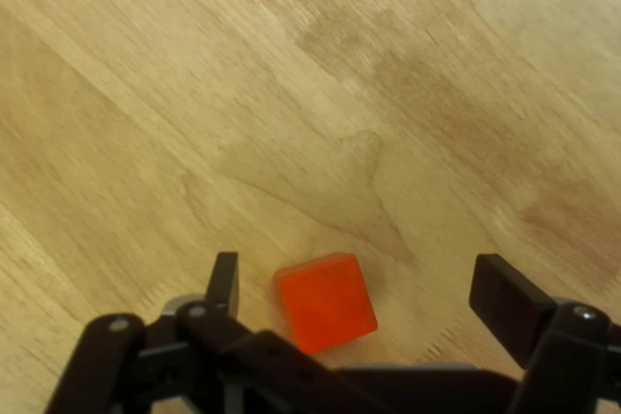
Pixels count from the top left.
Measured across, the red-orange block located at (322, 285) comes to 3 centimetres.
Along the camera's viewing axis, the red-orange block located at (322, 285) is 17 centimetres out.
